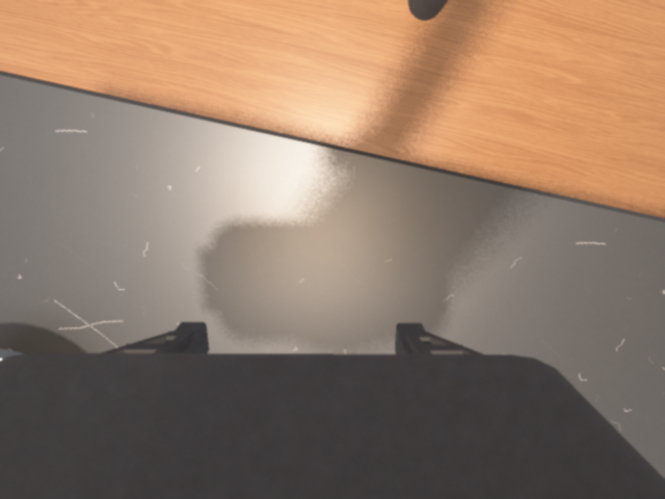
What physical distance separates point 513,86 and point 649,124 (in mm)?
396

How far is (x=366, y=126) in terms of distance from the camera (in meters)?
0.98

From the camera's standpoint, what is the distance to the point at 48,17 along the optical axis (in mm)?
911

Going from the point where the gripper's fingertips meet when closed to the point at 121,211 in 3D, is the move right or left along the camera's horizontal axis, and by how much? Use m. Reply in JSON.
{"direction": "left", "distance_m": 0.092}

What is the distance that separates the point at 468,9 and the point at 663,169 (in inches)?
28.09

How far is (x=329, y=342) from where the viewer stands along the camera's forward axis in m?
0.19

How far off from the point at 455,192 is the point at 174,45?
102.8 cm

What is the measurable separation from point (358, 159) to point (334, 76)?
885 mm

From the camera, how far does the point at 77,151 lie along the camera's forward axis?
164mm

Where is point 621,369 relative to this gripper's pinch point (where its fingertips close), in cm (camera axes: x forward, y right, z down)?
(7.2, 16.8, 3.6)

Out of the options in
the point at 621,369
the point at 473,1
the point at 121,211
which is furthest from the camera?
the point at 473,1

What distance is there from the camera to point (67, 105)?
0.16m

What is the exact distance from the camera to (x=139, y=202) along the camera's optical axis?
0.559 ft

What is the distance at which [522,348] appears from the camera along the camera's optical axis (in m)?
0.19

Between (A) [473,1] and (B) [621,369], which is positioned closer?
(B) [621,369]

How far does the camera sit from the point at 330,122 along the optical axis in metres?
0.97

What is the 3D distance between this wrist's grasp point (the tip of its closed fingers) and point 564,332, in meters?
0.15

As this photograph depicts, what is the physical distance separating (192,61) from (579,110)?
1.05 m

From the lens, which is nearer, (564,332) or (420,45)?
(564,332)

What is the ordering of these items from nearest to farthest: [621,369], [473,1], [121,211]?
[121,211], [621,369], [473,1]

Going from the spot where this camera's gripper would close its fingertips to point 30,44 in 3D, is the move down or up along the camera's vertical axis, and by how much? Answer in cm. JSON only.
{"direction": "up", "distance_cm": 56.8}

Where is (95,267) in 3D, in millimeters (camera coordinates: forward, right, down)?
(179, -120, 9)

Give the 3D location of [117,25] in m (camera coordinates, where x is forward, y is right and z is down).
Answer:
(0.915, -0.555, -0.580)

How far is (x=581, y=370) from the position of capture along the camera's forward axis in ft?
0.63

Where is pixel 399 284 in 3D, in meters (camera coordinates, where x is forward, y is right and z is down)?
(0.180, 0.034, 0.018)

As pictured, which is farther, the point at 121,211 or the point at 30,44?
the point at 30,44

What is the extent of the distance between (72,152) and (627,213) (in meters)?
0.26
